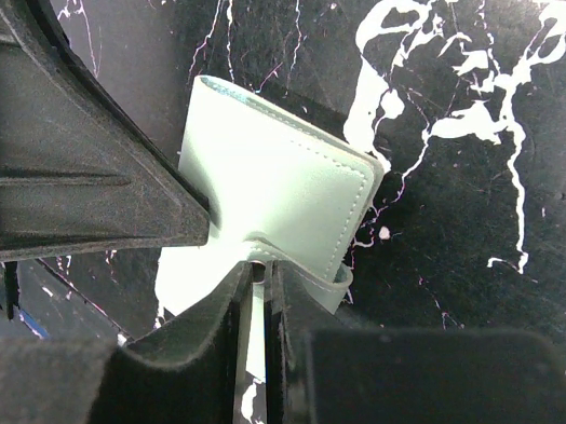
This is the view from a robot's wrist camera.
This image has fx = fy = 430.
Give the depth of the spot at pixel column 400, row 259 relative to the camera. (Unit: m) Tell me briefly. 0.147 m, roughly.
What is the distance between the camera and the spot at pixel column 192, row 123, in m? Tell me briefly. Maybe 0.155 m.
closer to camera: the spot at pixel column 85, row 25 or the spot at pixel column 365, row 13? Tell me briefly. the spot at pixel column 365, row 13
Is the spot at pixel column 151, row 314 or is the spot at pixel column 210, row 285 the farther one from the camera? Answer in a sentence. My answer is the spot at pixel column 151, row 314.
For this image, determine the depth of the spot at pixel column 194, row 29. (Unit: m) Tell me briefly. Estimated at 0.163 m.
